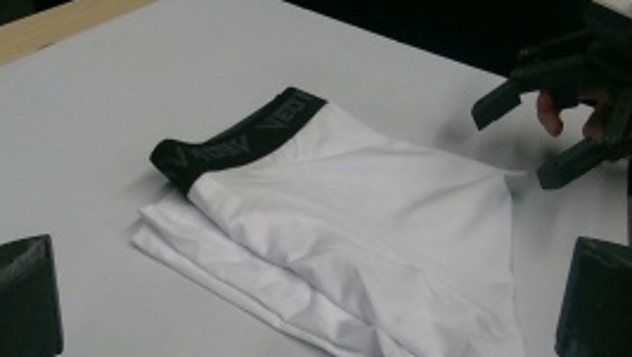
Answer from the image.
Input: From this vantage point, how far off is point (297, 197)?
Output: About 34.2 cm.
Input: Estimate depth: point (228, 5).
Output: About 60.1 cm.
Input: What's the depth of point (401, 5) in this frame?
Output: About 103.6 cm.
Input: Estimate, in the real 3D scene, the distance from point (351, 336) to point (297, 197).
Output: About 10.5 cm.
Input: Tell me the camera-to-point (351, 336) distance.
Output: About 27.3 cm.
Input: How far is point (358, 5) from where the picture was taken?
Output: About 107.5 cm.
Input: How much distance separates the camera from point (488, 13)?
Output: About 97.2 cm.
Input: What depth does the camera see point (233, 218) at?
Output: About 31.1 cm.
